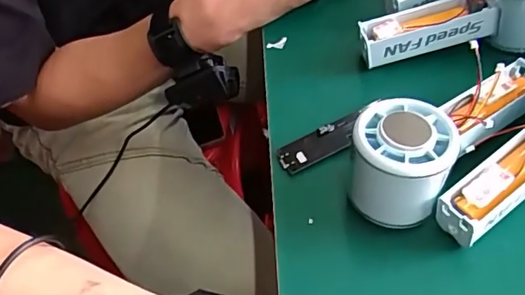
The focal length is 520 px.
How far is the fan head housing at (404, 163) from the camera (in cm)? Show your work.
Endpoints: (404, 98), (404, 228)
Actual size ≈ 7.9 cm
Size in the image = 228 - 98 = 130 px
Distance from the camera = focal length · actual size / size in the image = 520 · 7.9 / 130 = 31.6 cm
